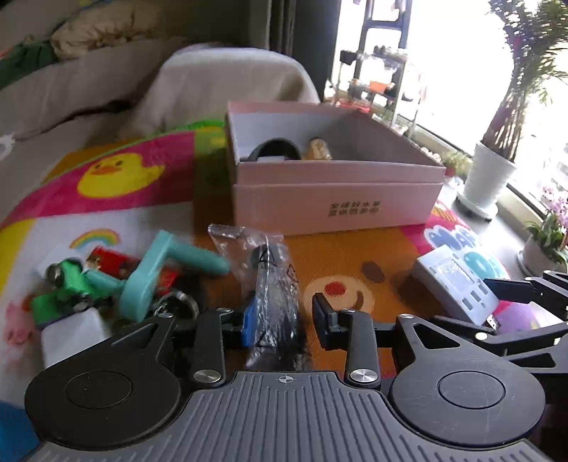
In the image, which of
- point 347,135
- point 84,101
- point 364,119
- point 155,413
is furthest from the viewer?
point 84,101

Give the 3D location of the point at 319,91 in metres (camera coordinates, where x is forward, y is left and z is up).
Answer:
(0.992, -0.149, 0.596)

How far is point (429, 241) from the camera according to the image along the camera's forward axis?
9.34 inches

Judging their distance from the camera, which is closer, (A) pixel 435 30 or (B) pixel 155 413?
(B) pixel 155 413

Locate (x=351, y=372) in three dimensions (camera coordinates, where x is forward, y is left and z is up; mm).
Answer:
(63, -18, -37)

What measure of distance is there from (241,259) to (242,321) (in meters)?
0.059

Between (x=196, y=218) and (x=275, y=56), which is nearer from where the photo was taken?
(x=196, y=218)

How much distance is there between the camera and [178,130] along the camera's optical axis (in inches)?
15.48

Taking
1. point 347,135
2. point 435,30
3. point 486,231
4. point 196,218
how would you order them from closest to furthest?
point 196,218, point 347,135, point 486,231, point 435,30

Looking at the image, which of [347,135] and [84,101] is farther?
[84,101]

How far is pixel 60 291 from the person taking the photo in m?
0.100

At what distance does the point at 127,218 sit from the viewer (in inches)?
8.68

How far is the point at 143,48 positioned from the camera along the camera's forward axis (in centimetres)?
68.3

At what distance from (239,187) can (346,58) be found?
2834mm

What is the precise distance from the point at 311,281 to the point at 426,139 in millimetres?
2319

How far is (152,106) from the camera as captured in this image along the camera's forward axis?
1.175 feet

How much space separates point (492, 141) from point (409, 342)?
65.80 inches

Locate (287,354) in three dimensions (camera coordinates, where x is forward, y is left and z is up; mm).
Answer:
(115, -1, -56)

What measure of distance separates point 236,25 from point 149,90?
28.24 inches

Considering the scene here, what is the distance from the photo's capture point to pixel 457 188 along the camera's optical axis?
157.2 centimetres

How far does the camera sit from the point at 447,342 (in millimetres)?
70

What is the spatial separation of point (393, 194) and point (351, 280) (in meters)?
0.089

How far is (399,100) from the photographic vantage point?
1.827 meters
